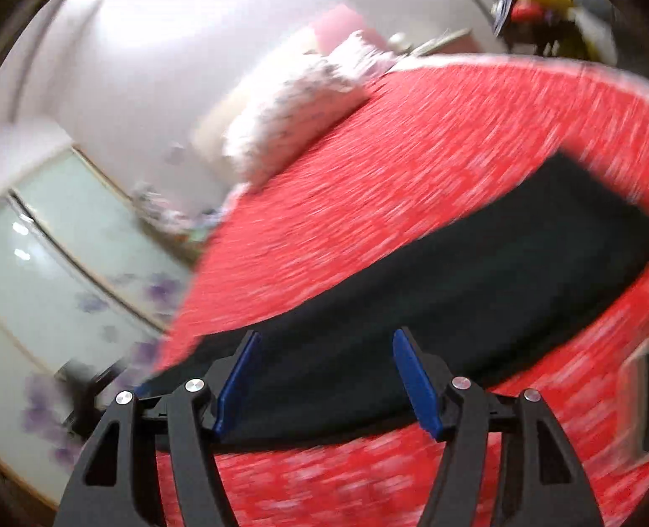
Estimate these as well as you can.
Question: So how far away from us is pixel (159, 282) in this picture (meters)? Leave out the unit.
Answer: 1.87

Question: What's the camera depth reading for pixel (337, 214) (meters)? Leave out the unit.
Answer: 0.43

Question: the depth at pixel (336, 216) (meters)? Leave out the unit.
Answer: 0.43

Question: Find the distance between pixel (173, 200) and the camera. In meters, please. Leave out the unit.
Answer: 1.98

Question: At what distance from the camera does pixel (184, 288) appear (meters)? Leave out the unit.
Answer: 2.07

Question: Identify whichever of pixel (149, 283) and pixel (205, 81) lies farther from the camera.
Answer: pixel (149, 283)

